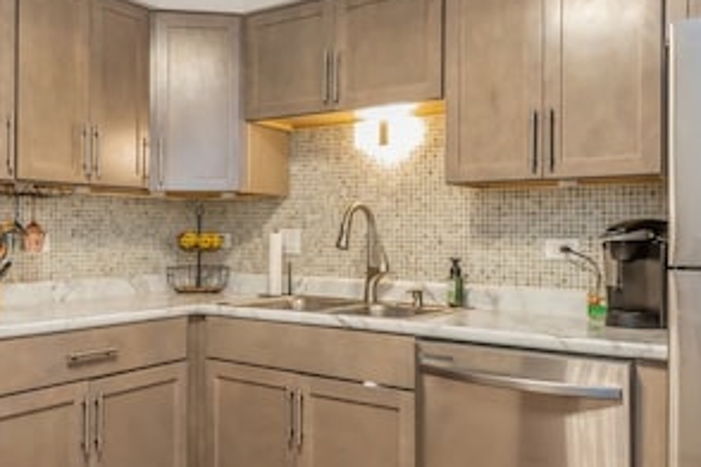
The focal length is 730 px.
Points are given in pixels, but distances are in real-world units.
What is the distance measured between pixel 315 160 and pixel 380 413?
1.33 m

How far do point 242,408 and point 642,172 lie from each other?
163 cm

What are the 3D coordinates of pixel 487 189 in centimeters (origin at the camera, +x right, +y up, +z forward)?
(52, 17, 288)

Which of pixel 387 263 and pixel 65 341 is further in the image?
pixel 387 263

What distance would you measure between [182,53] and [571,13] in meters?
1.59

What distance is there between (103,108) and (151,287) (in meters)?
0.97

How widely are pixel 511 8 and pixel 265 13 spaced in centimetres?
110

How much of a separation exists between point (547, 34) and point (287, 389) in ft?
4.97

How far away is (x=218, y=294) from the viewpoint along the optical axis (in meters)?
3.40

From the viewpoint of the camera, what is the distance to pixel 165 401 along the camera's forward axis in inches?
107

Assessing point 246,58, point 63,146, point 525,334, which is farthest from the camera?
point 246,58

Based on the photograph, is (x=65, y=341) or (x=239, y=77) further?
(x=239, y=77)

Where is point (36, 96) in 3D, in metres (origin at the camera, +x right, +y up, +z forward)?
(-1.15, 0.50, 2.58)

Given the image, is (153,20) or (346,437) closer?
(346,437)

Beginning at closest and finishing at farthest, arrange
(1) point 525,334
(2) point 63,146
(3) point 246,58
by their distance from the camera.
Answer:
1. (1) point 525,334
2. (2) point 63,146
3. (3) point 246,58

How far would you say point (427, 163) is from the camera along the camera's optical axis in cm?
305

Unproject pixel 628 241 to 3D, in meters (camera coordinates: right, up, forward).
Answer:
(0.84, -0.02, 2.28)

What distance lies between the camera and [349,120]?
3177mm

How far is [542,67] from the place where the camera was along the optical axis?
95.7 inches

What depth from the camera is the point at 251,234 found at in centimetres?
355

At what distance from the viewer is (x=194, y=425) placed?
286 centimetres

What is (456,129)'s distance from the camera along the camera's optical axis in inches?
102

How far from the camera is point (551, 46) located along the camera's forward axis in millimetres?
2410
